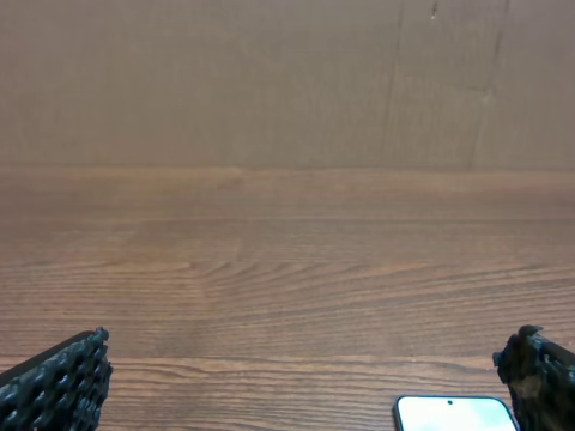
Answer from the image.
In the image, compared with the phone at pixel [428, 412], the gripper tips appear higher.
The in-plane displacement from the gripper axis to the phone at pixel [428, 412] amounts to 8.9 cm right and 15.7 cm down.
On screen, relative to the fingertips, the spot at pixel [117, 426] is lower.
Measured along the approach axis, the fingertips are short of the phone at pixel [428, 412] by 10.2 cm.
